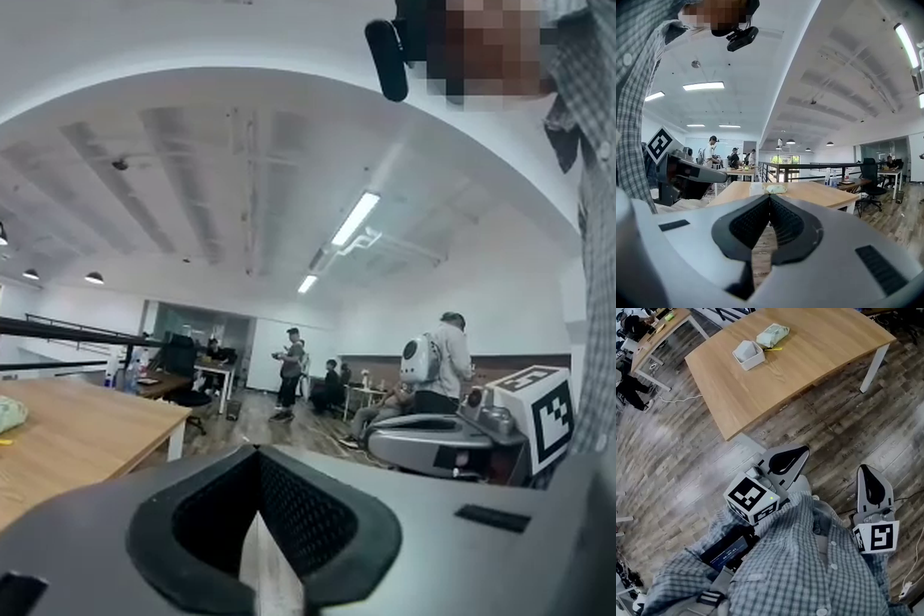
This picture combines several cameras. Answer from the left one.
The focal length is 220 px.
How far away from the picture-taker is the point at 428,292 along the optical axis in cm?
337.2

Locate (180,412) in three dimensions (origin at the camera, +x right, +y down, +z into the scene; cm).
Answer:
(-54.0, 45.5, 81.0)

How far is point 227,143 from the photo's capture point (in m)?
2.398

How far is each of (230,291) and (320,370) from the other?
3029mm

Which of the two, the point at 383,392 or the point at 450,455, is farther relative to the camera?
the point at 383,392

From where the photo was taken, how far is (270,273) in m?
5.906

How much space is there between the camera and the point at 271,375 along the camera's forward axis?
548.2 cm

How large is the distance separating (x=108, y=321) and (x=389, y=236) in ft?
20.762

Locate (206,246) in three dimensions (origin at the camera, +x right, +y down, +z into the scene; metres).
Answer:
(-2.346, -1.512, 4.944)

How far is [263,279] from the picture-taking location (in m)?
5.830

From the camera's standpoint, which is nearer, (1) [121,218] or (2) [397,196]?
(2) [397,196]

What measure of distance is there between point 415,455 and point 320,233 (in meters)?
4.163

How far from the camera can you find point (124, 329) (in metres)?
4.467

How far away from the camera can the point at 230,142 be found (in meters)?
2.173

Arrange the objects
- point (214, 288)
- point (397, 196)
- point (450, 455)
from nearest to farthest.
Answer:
point (450, 455) < point (397, 196) < point (214, 288)

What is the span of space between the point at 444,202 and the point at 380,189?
806mm

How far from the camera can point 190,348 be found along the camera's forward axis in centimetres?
255.5

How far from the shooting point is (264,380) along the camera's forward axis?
540.5 centimetres

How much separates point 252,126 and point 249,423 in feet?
12.357

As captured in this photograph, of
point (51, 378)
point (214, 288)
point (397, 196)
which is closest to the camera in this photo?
point (51, 378)

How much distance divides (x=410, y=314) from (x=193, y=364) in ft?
10.973

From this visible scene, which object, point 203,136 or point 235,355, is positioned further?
point 235,355

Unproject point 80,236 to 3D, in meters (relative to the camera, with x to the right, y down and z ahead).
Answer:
(-5.603, -2.064, 3.851)
